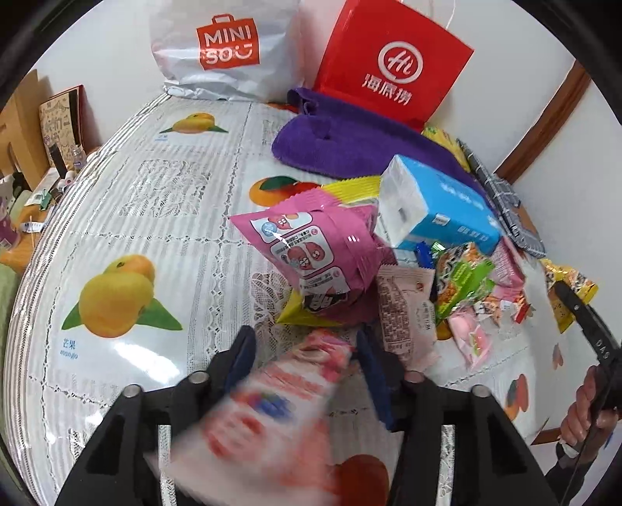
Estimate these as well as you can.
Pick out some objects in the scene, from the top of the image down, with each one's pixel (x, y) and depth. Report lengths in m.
purple towel: [335, 138], 0.296 m
blue tissue pack: [418, 202], 0.181 m
pink snack bag: [329, 252], 0.114 m
green candy packet: [462, 271], 0.142 m
pink candy wrapper: [509, 279], 0.169 m
beige snack packet: [407, 313], 0.140 m
pink candy wrapper: [469, 336], 0.154 m

